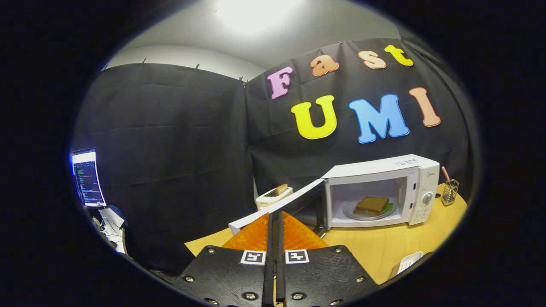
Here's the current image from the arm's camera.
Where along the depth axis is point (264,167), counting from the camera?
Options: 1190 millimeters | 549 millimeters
1190 millimeters
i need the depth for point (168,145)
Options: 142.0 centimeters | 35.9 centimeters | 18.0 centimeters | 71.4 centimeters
71.4 centimeters
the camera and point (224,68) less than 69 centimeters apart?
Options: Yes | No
No
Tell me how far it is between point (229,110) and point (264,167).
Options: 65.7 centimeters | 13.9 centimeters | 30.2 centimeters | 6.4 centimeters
65.7 centimeters
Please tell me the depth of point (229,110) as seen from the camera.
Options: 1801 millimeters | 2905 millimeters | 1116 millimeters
1116 millimeters
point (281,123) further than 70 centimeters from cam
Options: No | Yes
Yes
